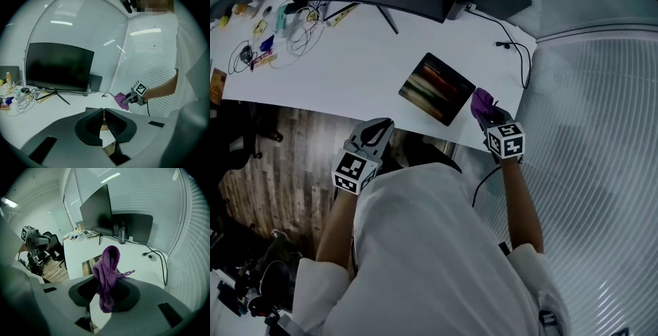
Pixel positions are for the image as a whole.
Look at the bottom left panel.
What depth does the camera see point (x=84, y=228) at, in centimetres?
approximately 110.3 centimetres
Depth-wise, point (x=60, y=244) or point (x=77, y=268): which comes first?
point (x=77, y=268)
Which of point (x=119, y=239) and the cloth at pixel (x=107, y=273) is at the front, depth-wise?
the cloth at pixel (x=107, y=273)
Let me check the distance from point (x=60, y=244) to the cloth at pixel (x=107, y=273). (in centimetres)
approximately 154.0 centimetres
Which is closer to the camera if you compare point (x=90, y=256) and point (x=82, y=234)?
point (x=90, y=256)
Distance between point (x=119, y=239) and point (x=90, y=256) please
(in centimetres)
approximately 29.1 centimetres
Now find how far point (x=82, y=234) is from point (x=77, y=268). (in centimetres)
approximately 67.4 centimetres
